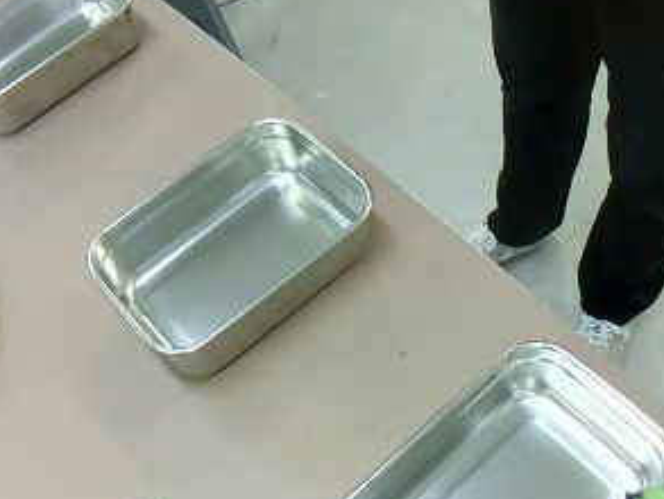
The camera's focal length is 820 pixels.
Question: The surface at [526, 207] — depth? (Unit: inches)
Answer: 57.6 in

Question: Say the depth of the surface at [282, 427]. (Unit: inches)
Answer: 20.5 in

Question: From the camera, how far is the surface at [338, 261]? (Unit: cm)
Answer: 55.9 cm

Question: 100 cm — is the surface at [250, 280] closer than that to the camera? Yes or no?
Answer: Yes

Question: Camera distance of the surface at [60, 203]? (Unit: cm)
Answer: 65.8 cm

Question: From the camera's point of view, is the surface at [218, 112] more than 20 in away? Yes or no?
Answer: Yes

